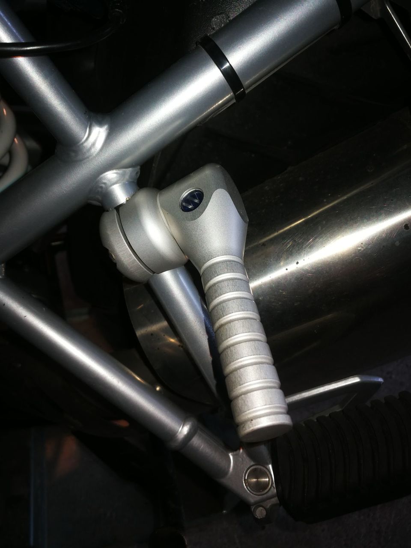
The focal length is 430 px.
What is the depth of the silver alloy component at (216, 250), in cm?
22.7
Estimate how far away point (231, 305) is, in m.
0.201
